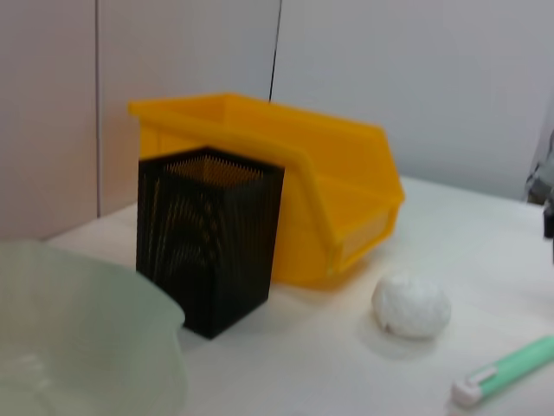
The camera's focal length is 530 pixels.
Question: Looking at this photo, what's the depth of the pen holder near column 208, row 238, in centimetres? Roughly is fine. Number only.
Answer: 33

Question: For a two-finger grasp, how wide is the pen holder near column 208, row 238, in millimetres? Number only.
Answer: 97

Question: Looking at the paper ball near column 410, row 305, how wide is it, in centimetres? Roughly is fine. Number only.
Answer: 5

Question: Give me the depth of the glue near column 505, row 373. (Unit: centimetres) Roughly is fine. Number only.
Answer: 33

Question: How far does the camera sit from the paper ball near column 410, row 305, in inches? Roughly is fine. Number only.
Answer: 14

